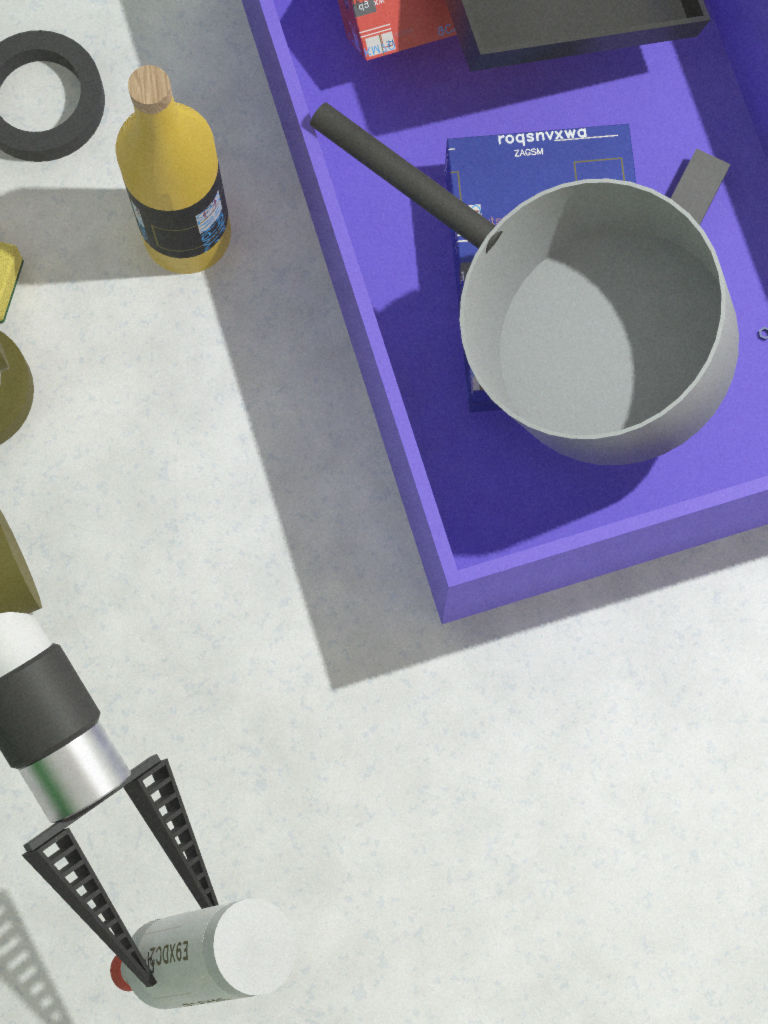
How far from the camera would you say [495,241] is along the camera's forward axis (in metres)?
1.570

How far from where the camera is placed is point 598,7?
1.681 metres

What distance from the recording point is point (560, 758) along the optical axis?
1.665m

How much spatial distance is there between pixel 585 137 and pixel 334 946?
0.691 meters

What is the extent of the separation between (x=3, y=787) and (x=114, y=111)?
1.928ft

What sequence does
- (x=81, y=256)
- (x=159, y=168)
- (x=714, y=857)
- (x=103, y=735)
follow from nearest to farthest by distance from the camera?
(x=103, y=735)
(x=159, y=168)
(x=714, y=857)
(x=81, y=256)

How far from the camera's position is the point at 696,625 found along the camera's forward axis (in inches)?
66.50

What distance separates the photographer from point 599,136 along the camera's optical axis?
67.16 inches

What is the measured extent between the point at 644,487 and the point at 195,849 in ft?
1.651

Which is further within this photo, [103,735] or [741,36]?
[741,36]

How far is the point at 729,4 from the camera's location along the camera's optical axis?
1746 millimetres

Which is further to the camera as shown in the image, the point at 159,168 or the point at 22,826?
the point at 22,826

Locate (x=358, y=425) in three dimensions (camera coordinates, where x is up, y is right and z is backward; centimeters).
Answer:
(7.2, -2.1, -172.5)

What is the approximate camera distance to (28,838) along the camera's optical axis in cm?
165.0

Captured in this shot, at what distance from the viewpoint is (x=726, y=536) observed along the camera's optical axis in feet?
5.586

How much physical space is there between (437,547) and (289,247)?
0.362 meters

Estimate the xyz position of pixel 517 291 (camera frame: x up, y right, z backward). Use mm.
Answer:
(178, 108, -1664)

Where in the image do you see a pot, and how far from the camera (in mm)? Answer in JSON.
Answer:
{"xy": [583, 308], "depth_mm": 1647}
